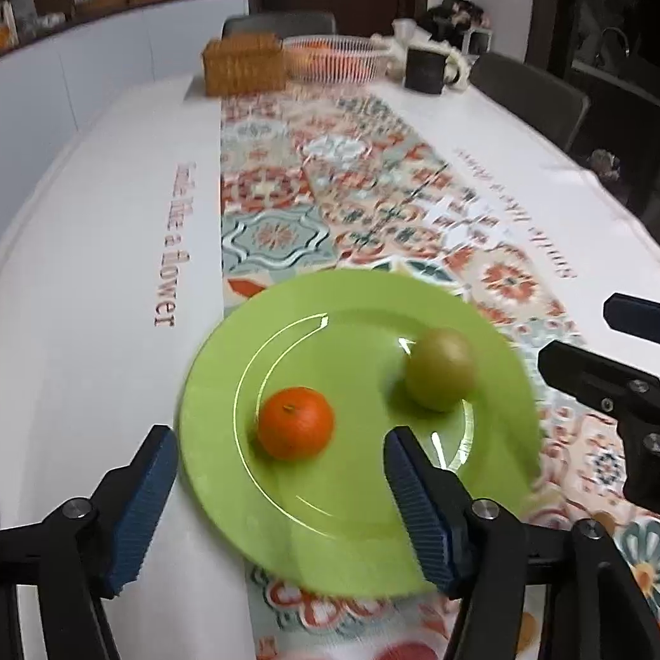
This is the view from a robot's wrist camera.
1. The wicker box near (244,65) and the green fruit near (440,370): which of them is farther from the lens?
wicker box
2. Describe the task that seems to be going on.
Picking up fruit from a plate
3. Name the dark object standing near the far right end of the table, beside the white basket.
A dark mug
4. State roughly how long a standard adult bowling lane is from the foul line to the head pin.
A standard bowling lane is about 18 metres (60 feet) from the foul line to the head pin.
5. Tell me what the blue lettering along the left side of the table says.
The lettering is red, not blue; it says "Smile like a flower".
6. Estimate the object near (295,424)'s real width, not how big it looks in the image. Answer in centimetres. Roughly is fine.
4
